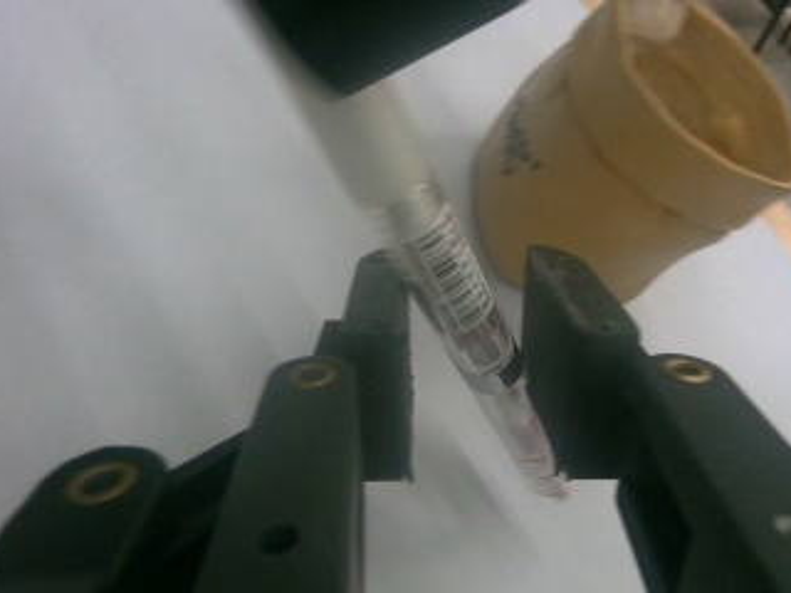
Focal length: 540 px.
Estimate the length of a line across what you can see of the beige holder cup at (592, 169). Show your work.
Physical size ≈ 10.2 cm
Endpoints: (484, 241), (758, 59)
Size in the image = √((758 - 484)² + (241 - 59)²) = 329 px
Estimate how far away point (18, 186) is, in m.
0.126
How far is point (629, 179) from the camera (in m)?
0.136
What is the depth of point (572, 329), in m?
0.078
